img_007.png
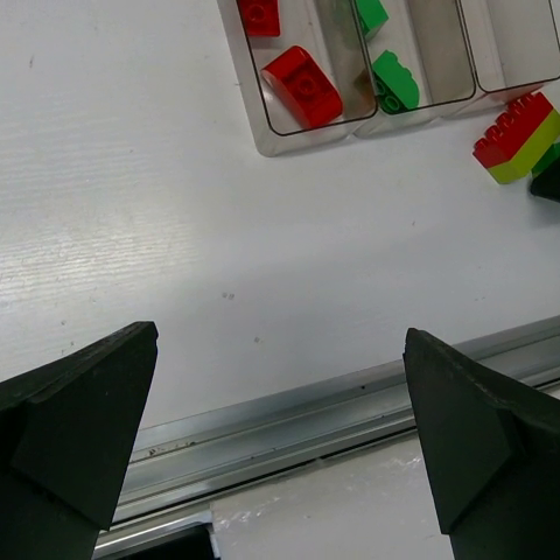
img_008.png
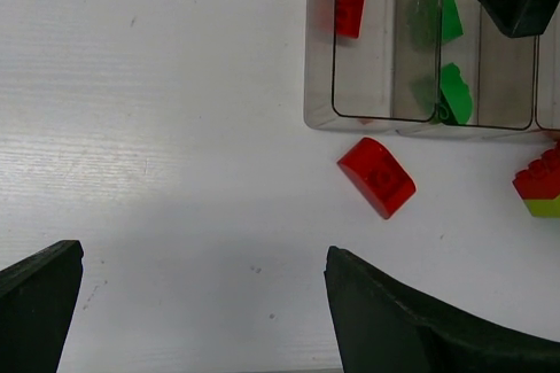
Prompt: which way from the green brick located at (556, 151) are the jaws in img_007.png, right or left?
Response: left

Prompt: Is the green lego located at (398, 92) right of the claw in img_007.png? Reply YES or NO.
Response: YES

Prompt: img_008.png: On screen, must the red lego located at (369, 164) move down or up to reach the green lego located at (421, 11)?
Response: up

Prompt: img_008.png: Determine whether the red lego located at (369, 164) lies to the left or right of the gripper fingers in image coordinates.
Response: right

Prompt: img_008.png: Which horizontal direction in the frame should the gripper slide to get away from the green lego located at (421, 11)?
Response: left

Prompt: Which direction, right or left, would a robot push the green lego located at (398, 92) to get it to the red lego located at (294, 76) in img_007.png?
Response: left

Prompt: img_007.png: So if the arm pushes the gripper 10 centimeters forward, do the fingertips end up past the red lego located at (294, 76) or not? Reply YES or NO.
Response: NO

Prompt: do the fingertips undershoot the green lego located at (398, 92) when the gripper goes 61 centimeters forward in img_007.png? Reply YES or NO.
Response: NO

